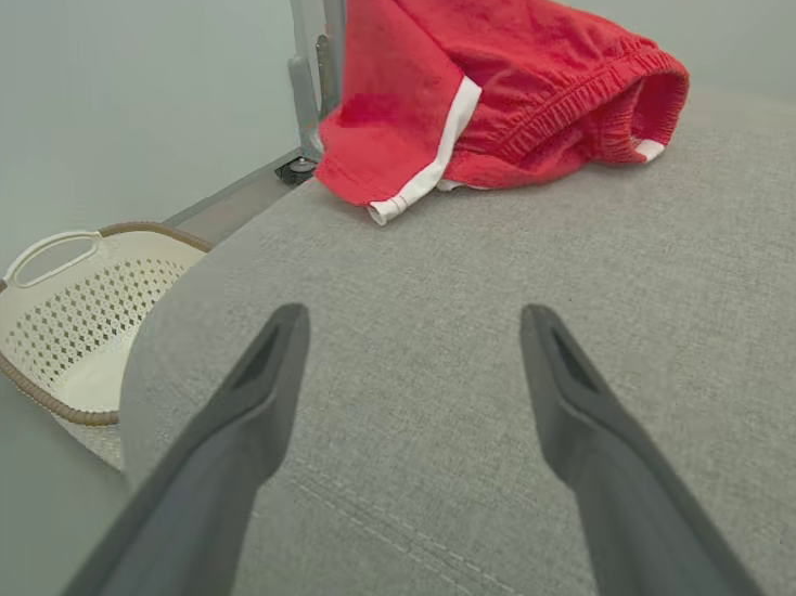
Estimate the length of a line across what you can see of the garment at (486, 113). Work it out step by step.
Physical span ≈ 19.9 cm
Edges: (343, 79), (657, 155)
Span in the image = sqrt((657 - 343)^2 + (155 - 79)^2) = 323 px
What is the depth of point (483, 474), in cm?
19.5
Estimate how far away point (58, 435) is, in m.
0.54
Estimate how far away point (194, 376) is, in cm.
24.5
